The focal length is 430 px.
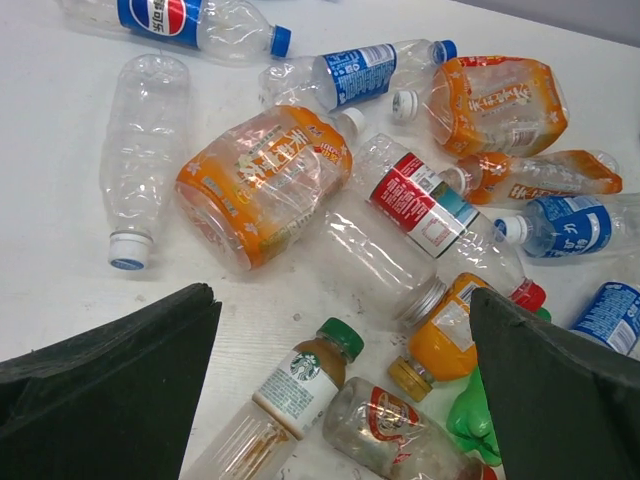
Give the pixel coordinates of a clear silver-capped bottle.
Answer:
(374, 255)

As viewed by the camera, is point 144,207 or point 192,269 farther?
point 192,269

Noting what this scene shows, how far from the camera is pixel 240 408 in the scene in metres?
0.368

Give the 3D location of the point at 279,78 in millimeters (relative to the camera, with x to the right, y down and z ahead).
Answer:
(-39, -158, 430)

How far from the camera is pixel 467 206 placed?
402 millimetres

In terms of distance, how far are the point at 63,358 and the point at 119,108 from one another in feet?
1.207

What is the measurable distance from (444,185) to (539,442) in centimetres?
34.1

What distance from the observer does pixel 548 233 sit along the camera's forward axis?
41.9cm

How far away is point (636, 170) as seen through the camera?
1.749 feet

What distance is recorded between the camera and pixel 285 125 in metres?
0.392

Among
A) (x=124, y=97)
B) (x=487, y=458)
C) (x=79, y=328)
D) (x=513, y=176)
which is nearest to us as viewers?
(x=487, y=458)

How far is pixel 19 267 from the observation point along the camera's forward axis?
38.3cm

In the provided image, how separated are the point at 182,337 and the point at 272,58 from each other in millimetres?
428

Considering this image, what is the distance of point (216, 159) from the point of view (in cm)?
37.0

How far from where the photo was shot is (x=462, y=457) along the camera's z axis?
34.5cm

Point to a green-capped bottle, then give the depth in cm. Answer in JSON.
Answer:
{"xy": [309, 375], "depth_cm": 33.5}

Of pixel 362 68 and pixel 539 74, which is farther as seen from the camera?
pixel 539 74

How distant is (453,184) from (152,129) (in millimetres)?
291

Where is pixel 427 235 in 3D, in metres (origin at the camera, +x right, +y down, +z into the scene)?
(0.102, -0.004, 0.403)
